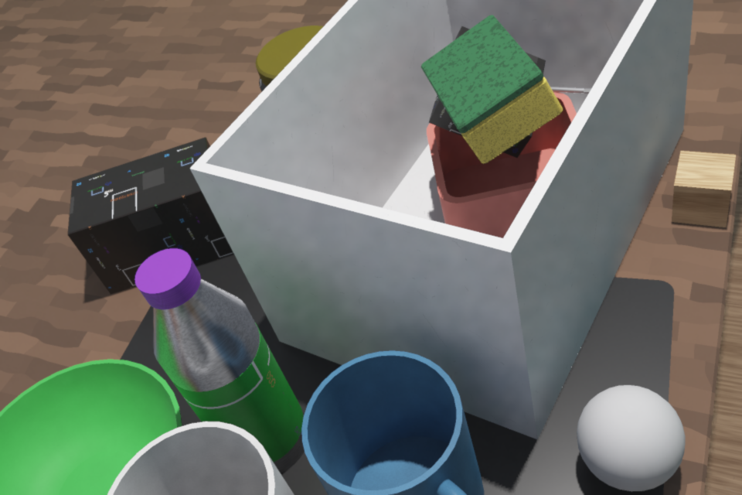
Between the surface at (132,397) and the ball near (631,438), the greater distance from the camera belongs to the surface at (132,397).
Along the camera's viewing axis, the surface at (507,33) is forty-nine centimetres out.
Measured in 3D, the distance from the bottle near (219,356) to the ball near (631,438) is twenty-two centimetres.
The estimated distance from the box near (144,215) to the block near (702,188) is forty-one centimetres.
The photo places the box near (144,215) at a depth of sixty centimetres.
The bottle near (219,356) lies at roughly forty-one centimetres from the camera.
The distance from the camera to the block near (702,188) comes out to fifty-three centimetres.
